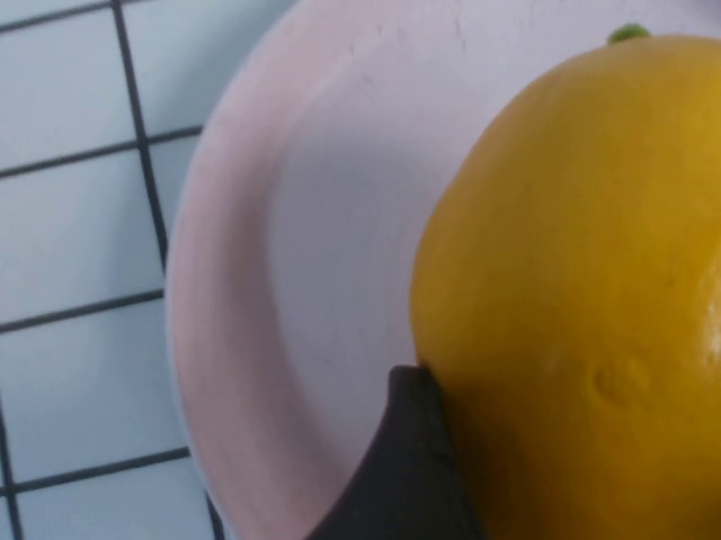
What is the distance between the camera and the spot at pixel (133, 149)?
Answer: About 7 inches from the camera.
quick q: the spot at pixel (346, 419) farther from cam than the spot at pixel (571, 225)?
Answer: yes
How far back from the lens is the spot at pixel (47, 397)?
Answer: It's 7 inches away.
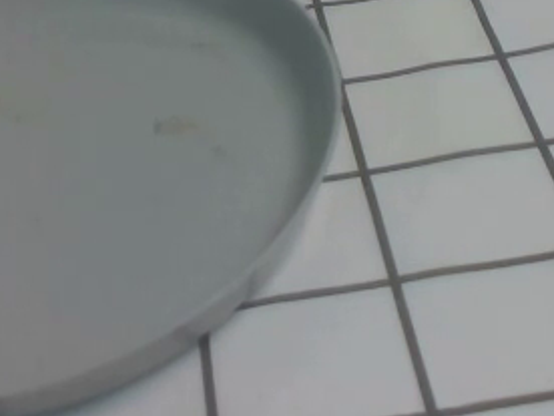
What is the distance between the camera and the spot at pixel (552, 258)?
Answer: About 12 inches from the camera.
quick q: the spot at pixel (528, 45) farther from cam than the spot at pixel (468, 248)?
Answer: yes
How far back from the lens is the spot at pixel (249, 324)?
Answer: It's 12 inches away.
